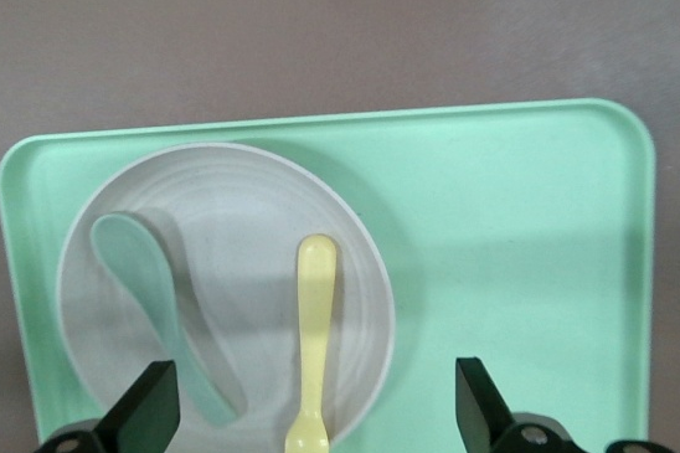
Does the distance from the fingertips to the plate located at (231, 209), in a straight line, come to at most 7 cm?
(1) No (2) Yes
1
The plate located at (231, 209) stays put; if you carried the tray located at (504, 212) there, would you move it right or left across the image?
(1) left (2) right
1
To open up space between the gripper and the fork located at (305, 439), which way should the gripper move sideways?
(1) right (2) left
1
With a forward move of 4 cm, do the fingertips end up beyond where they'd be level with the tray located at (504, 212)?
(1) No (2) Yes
1
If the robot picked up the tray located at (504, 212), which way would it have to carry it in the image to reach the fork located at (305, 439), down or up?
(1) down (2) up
1
